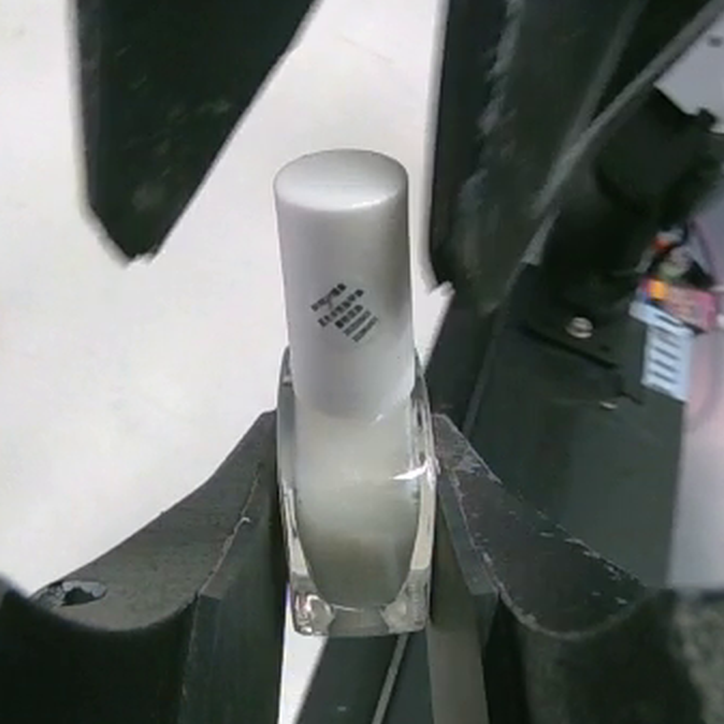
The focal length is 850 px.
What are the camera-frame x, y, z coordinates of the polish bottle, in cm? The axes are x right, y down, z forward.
[-0.1, 2.1, 11.6]
